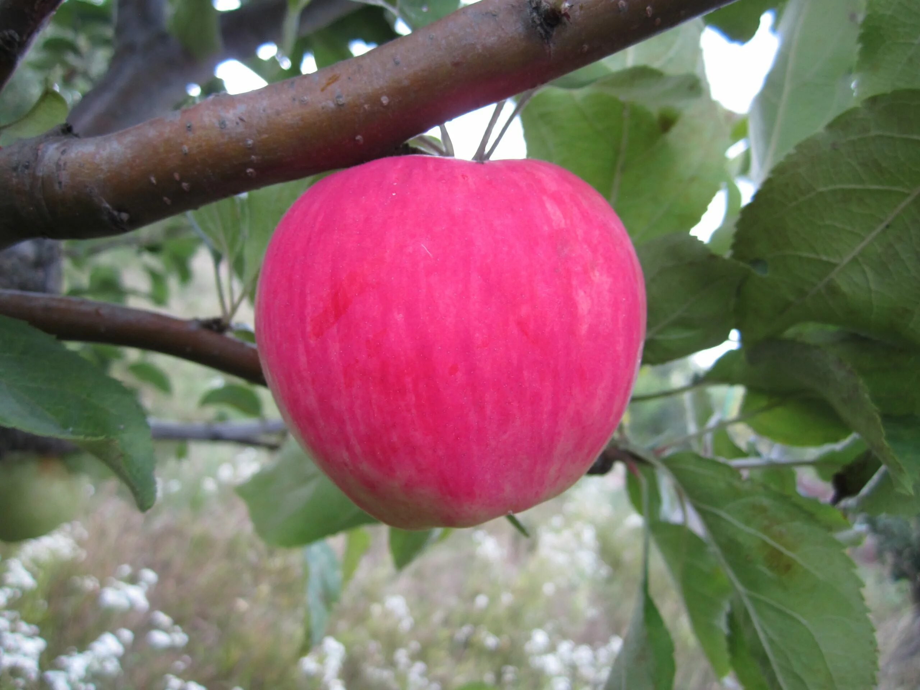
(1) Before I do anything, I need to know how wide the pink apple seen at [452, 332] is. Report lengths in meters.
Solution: 0.068 meters
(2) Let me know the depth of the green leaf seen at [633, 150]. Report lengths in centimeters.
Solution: 22.3 centimeters
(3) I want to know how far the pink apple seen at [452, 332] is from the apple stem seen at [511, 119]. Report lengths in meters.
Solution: 0.053 meters
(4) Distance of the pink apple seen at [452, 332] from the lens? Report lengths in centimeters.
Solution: 15.6 centimeters
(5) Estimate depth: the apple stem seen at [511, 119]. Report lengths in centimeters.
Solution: 18.5 centimeters
